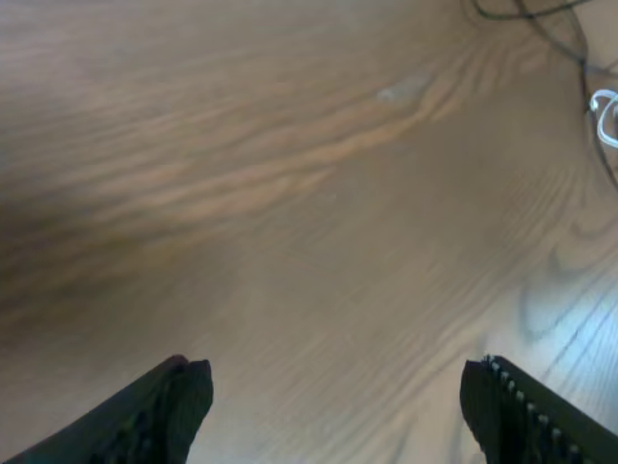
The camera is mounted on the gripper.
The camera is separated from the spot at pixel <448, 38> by 50.3 cm.
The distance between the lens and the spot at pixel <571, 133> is 54.8 cm.
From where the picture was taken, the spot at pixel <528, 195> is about 44.4 cm away.
